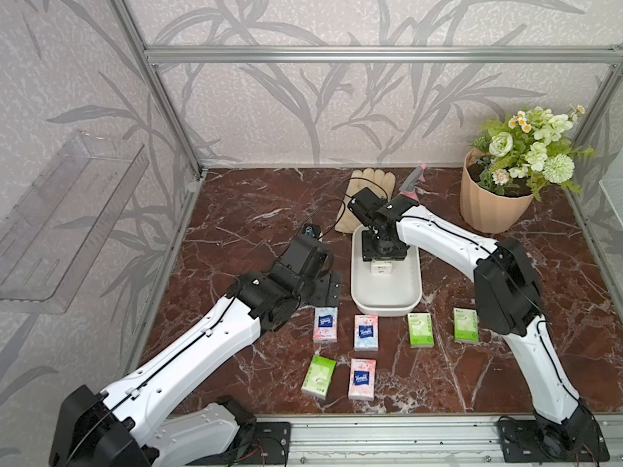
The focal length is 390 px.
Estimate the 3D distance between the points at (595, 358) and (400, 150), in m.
0.744
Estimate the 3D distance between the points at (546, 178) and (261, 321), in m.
0.670
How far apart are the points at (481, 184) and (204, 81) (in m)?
0.769
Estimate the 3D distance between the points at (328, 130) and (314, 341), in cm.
61.0
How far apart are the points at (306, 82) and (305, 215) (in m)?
0.366
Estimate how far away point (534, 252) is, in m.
1.031
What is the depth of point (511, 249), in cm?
58.3
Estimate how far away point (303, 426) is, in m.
0.782
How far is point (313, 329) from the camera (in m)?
0.881
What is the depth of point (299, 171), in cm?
122.3
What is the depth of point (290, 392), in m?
0.813
